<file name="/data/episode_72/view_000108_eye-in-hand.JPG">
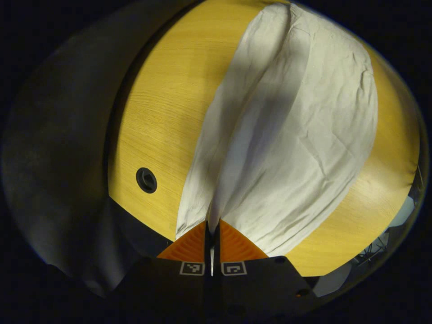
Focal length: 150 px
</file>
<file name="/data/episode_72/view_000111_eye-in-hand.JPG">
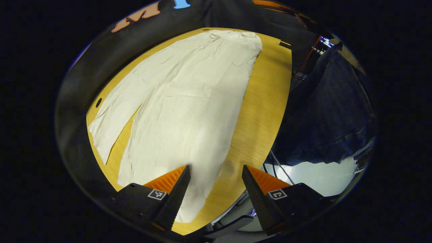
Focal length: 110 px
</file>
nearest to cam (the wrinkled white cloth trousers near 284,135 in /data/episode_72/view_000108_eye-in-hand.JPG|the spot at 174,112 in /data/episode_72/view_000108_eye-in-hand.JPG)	the wrinkled white cloth trousers near 284,135 in /data/episode_72/view_000108_eye-in-hand.JPG
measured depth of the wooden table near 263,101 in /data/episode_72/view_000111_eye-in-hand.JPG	18.0 centimetres
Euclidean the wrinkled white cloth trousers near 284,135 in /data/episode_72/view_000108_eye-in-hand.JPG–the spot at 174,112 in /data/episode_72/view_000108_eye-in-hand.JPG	13.7 centimetres
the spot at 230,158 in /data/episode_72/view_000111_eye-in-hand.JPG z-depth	14.8 centimetres
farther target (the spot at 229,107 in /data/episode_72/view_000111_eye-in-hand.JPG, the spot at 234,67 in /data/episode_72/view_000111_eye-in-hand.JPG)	the spot at 234,67 in /data/episode_72/view_000111_eye-in-hand.JPG
